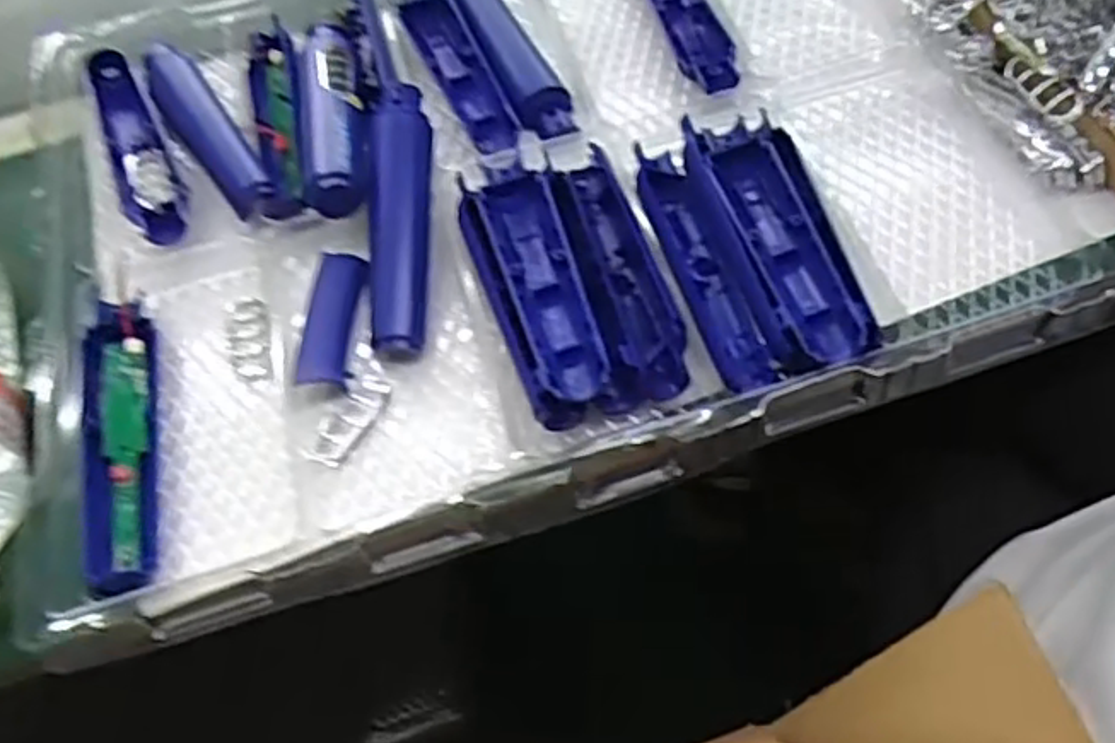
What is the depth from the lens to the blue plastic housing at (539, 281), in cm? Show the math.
Opposite edges: (491, 179), (582, 421)
Physical size across the view ~ 13.8 cm
Size in pixels = sqrt((582 - 491)**2 + (421 - 179)**2) = 259 px
Focal length ~ 980 px
Distance = focal length * physical size / size in pixels = 980 * 13.8 / 259 = 52.2 cm
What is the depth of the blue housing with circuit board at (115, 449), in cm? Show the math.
Opposite edges: (120, 303), (119, 594)
Physical size across the view ~ 14.8 cm
Size in pixels = sqrt((120 - 119)**2 + (594 - 303)**2) = 291 px
Distance = focal length * physical size / size in pixels = 980 * 14.8 / 291 = 49.8 cm
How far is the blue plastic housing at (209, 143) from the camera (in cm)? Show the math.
Opposite edges: (148, 48), (262, 215)
Physical size across the view ~ 12.7 cm
Size in pixels = sqrt((262 - 148)**2 + (215 - 48)**2) = 202 px
Distance = focal length * physical size / size in pixels = 980 * 12.7 / 202 = 61.6 cm
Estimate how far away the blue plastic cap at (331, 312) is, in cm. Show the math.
Opposite edges: (344, 253), (319, 385)
Physical size across the view ~ 7.4 cm
Size in pixels = sqrt((344 - 319)**2 + (385 - 253)**2) = 134 px
Distance = focal length * physical size / size in pixels = 980 * 7.4 / 134 = 54.1 cm
